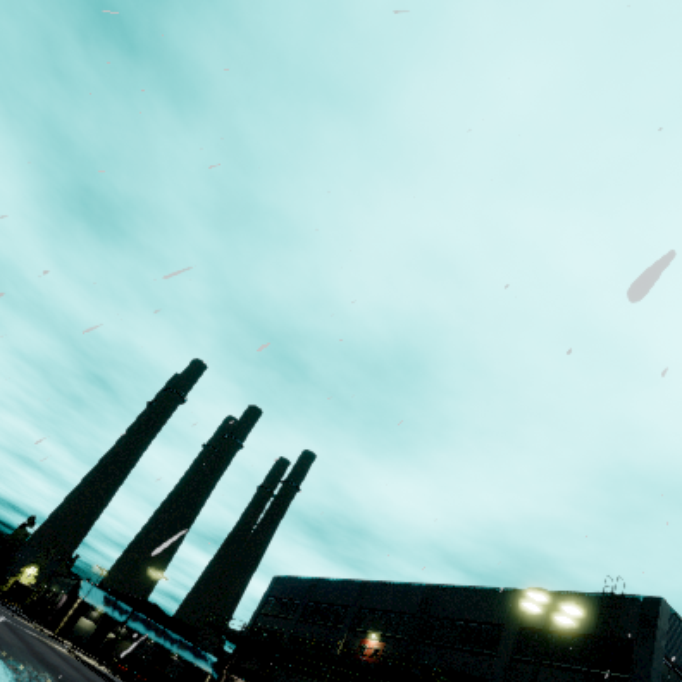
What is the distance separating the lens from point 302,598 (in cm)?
4987

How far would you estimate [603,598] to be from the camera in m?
27.8

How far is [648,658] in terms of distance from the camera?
2371 cm

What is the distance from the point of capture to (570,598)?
29.2 m

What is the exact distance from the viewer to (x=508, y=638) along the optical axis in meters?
30.0

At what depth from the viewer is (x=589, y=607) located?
28.0 m

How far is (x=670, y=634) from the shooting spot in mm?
25353

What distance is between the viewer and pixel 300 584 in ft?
170

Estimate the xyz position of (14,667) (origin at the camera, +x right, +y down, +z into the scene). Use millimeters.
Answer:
(-11818, 11970, 19167)

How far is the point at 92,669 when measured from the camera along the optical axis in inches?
1728
